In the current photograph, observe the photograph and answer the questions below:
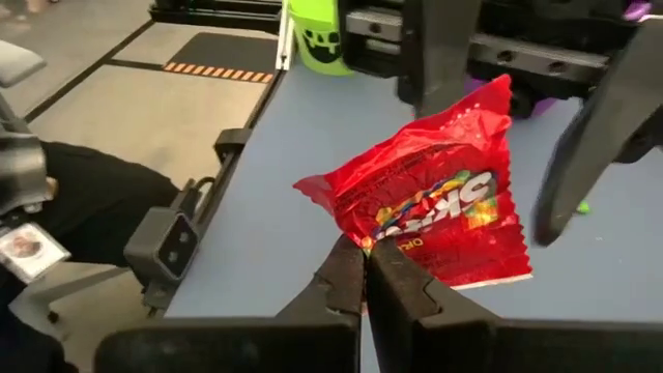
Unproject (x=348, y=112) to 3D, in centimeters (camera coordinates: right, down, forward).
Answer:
(1.9, -9.4, 41.9)

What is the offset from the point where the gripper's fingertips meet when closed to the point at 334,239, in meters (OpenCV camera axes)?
(-0.010, 0.028, 0.194)

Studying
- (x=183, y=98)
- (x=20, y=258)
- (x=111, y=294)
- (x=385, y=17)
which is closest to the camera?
(x=385, y=17)

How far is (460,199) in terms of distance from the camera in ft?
0.328

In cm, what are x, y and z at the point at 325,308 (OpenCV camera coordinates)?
(-0.1, 2.2, 6.0)

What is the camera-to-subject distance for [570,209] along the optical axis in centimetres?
9.9

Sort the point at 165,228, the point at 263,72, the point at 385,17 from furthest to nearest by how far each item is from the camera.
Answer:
the point at 263,72 → the point at 165,228 → the point at 385,17

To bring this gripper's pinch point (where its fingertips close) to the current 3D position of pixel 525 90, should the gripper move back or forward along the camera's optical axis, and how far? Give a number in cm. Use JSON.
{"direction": "forward", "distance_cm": 4.7}

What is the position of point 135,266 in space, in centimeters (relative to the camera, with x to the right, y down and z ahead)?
(-14.8, 5.9, 25.0)

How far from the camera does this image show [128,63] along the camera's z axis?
79.51 inches

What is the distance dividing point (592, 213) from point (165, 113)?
5.994 ft

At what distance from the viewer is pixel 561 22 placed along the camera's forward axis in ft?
0.419

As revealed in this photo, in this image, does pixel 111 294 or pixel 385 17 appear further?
pixel 111 294

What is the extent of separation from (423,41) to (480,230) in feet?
0.249

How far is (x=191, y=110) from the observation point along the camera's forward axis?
1.733 meters

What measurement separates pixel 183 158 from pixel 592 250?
1527mm

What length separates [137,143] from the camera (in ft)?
5.154

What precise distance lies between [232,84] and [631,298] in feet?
6.299

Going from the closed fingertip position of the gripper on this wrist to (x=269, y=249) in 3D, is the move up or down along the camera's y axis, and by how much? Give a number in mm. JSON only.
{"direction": "down", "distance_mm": 36}

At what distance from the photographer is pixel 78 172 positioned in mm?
592

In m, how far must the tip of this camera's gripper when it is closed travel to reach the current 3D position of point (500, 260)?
0.045

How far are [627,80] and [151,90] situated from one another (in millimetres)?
2110

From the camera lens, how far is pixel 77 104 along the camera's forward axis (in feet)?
5.784

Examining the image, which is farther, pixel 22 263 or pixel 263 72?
pixel 263 72

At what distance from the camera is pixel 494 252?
0.356 feet

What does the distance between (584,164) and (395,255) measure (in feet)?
0.224
